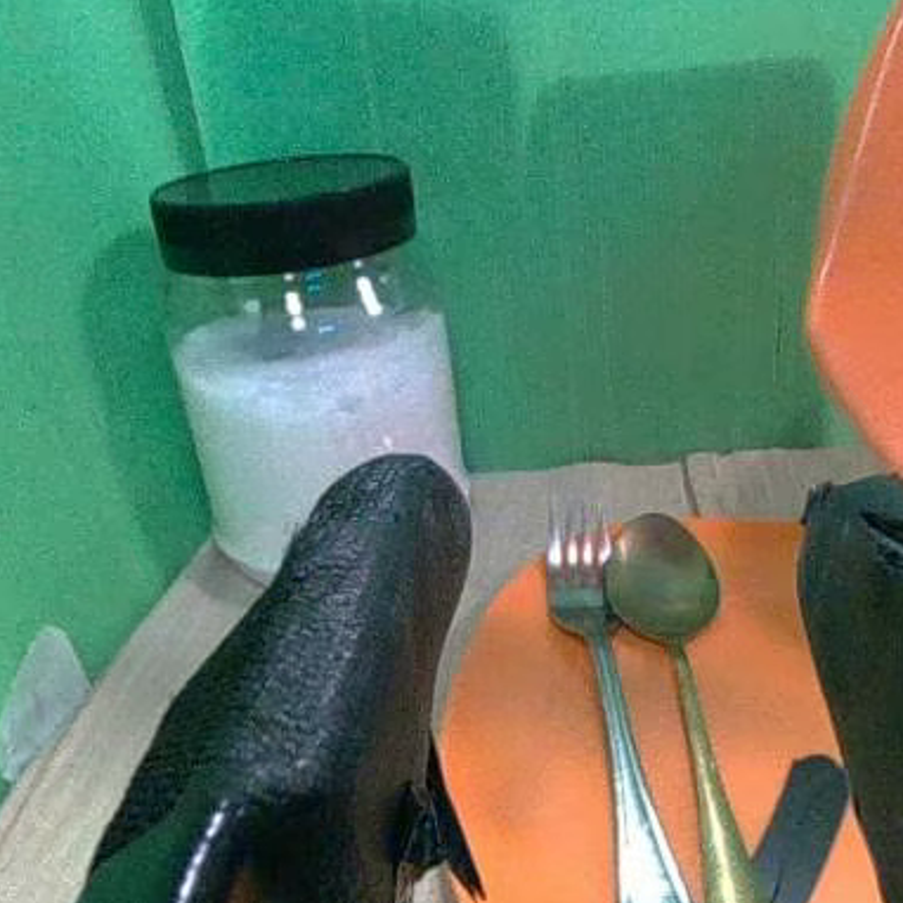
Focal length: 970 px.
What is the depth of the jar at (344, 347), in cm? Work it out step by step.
Actual size ≈ 10.6 cm
Endpoints: (178, 386), (445, 324)
Apparent size = √((445 − 178)² + (386 − 324)²) = 274 px
Distance from the camera = focal length × actual size / apparent size = 970 × 10.6 / 274 = 37.5 cm
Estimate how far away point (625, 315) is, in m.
0.43
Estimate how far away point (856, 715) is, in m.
0.09
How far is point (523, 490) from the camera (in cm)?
45.0
